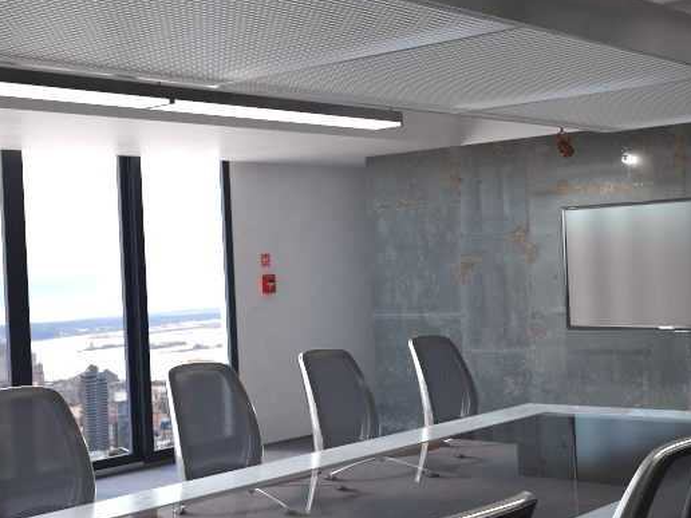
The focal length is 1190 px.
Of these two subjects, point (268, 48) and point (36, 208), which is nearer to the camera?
point (268, 48)

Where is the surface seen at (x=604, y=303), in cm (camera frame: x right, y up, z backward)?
(195, -33, -911)

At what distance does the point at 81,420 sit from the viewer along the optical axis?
9.21 metres

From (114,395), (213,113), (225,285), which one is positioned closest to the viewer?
(213,113)

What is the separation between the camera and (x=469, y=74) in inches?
185

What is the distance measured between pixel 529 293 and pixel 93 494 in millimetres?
5596

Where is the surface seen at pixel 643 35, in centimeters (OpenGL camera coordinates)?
(105, 79, -429)

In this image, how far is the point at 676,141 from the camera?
886cm

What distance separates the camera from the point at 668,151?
29.2 ft

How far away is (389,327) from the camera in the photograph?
34.5 ft

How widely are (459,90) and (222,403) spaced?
5.86 ft

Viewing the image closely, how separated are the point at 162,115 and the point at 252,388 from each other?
3860 mm

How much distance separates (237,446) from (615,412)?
2086mm

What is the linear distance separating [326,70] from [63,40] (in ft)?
3.74

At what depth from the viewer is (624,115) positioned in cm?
643

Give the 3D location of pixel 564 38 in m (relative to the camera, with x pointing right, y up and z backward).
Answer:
(0.73, 0.74, -4.02)

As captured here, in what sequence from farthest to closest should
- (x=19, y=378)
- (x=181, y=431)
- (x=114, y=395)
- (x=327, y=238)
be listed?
(x=327, y=238) → (x=114, y=395) → (x=19, y=378) → (x=181, y=431)

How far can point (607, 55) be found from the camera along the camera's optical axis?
4.43m

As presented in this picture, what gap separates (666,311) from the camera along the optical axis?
8815mm

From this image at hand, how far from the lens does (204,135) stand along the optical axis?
8.29 meters

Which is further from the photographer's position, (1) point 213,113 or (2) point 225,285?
(2) point 225,285

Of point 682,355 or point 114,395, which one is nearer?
point 682,355

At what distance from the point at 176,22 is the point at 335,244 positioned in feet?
27.1
